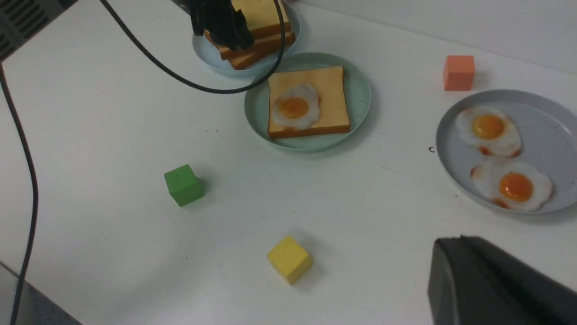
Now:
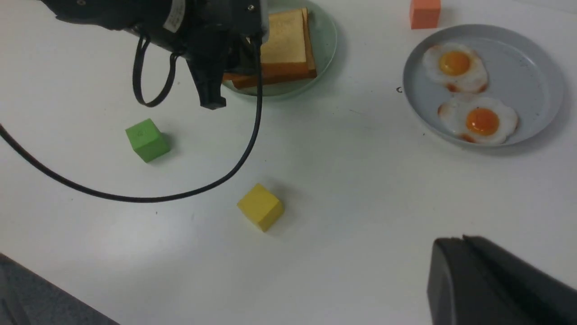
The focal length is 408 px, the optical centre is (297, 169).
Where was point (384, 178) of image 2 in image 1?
[415, 238]
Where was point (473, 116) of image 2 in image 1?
[507, 181]
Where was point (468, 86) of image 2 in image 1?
[502, 151]
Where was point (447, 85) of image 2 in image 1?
[480, 148]
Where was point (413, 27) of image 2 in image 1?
[446, 88]
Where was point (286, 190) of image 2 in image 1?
[315, 244]
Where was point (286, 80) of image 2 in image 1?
[320, 133]
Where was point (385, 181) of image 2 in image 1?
[416, 242]
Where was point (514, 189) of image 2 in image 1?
[548, 259]
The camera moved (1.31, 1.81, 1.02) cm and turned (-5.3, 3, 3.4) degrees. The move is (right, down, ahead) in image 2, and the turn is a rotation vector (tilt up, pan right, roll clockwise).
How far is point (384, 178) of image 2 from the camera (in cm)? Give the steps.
Same point in image 1: (415, 238)
Lens distortion: small
With the camera's turn undone = (415, 238) rotated by (5.3, -3, -3.4) degrees = (394, 193)
Shift in y = 193 − 178 = 15 px
Pixels from centre = 193 − 169 = 24 px
Depth = (focal length × move down − pixels from centre × move ahead) / shift = (408 × 1.81 − 24 × 1.02) / 15 = (738.48 − 24.48) / 15 = 714 / 15 = 47.6 cm
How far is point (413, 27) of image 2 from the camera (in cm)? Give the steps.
Same point in image 1: (446, 88)
Lens distortion: small
With the camera's turn undone = (446, 88) rotated by (5.3, -3, -3.4) degrees = (419, 42)
Shift in y = 42 − 27 = 15 px
Pixels from centre = 42 − 169 = -127 px
Depth = (focal length × move down − pixels from centre × move ahead) / shift = (408 × 1.81 − (-127) × 1.02) / 15 = (738.48 − (-129.54)) / 15 = 868.02 / 15 = 57.9 cm
